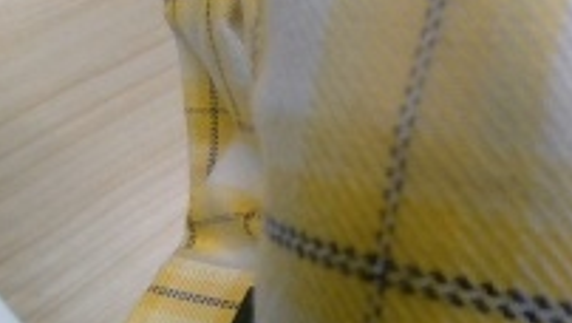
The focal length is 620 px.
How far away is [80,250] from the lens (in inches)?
10.62

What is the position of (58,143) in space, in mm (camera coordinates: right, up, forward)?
(-98, 7, 290)

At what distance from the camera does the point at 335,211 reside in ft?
0.201

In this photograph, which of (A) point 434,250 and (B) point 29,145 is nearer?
(A) point 434,250

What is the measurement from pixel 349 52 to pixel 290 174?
0.56 inches

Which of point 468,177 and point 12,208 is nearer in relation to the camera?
point 468,177

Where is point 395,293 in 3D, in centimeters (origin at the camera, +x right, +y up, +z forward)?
(1.0, -1.3, 5.7)

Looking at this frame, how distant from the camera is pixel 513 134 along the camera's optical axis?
53mm

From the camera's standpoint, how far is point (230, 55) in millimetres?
130

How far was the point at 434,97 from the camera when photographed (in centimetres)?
5.6

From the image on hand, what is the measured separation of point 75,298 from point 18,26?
135mm

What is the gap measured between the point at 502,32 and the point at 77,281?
24.2cm

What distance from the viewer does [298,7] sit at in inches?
2.55

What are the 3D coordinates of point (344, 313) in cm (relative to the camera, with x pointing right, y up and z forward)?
(0.6, -1.5, 6.0)

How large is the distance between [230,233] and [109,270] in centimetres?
15.7

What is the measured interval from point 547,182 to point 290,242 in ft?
0.090

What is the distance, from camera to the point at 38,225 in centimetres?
27.2

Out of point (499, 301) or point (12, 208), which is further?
point (12, 208)

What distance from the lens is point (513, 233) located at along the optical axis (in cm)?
5.2

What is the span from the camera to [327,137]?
62 millimetres
